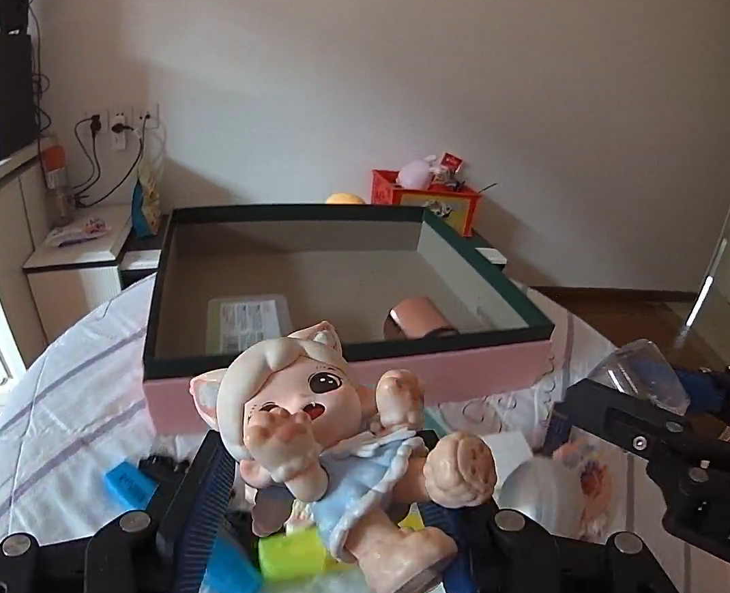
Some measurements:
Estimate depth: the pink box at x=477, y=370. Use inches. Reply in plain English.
Relative to the camera, the pink box at x=477, y=370 sits at a depth of 11 inches.
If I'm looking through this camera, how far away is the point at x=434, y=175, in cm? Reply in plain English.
Relative to the camera, the point at x=434, y=175 sits at a depth of 134 centimeters.
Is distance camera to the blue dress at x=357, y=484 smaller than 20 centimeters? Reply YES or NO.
YES
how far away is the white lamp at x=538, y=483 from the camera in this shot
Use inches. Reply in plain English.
The distance between the lens and the white lamp at x=538, y=483 is 6 inches.
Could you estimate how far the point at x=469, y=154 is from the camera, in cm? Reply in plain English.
Along the camera's viewing axis, the point at x=469, y=154 is 148 centimeters out.
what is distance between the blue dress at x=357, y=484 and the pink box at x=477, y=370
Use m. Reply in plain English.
The distance of the blue dress at x=357, y=484 from the pink box at x=477, y=370 is about 0.21 meters.
